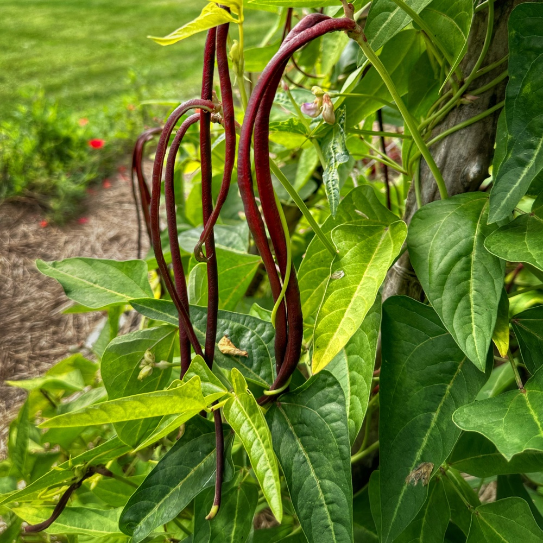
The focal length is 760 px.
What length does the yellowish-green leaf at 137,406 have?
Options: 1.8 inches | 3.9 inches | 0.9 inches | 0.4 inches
3.9 inches

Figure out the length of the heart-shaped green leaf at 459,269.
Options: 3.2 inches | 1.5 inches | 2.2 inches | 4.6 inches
4.6 inches

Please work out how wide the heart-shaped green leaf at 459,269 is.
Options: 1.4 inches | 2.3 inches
2.3 inches

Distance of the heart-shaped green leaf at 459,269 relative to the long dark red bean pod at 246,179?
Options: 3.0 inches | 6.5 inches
6.5 inches

